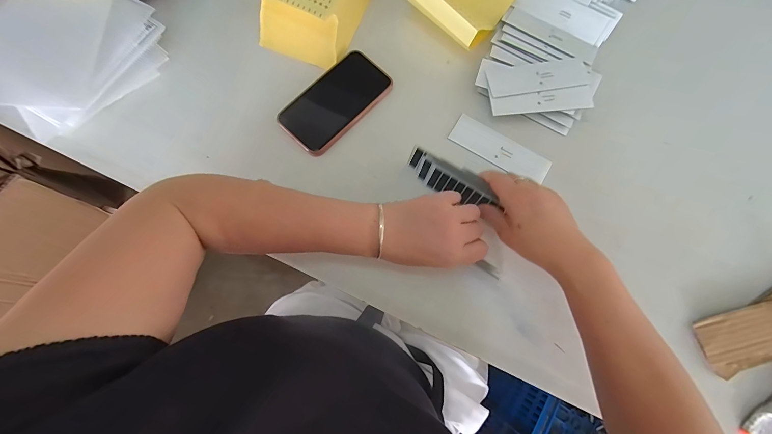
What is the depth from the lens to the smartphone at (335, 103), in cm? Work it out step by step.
Edges: (294, 139), (375, 64)
True size parallel to the image plane: about 14.8 cm
Size in pixels = sqrt((375 - 294)^2 + (139 - 64)^2) = 110 px
Focal length: about 330 px
Distance = focal length * true size / size in pixels = 330 * 14.8 / 110 = 44.4 cm
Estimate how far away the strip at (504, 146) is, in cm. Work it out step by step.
Edges: (454, 126), (546, 176)
True size parallel to the image plane: about 14.2 cm
Size in pixels = sqrt((546 - 454)^2 + (176 - 126)^2) = 105 px
Distance = focal length * true size / size in pixels = 330 * 14.2 / 105 = 44.6 cm
